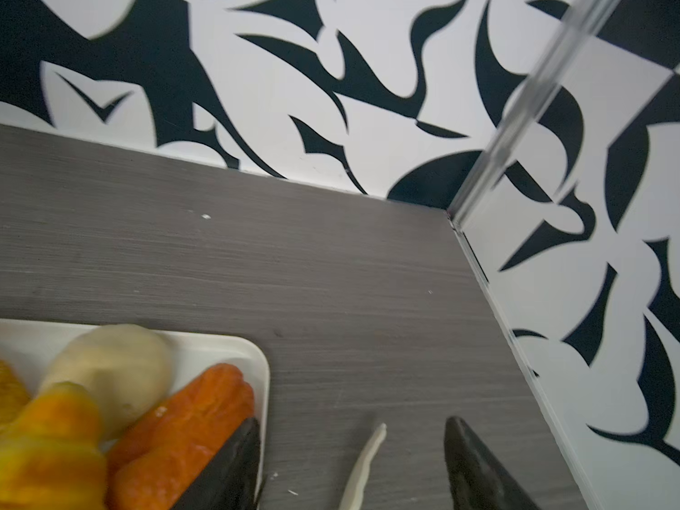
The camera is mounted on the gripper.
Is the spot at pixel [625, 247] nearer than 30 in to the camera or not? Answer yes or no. yes
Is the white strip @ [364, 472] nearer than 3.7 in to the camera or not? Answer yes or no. no
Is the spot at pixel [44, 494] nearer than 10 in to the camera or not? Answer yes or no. yes
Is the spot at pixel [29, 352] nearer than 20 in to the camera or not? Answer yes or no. yes
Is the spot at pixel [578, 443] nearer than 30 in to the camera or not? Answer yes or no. yes
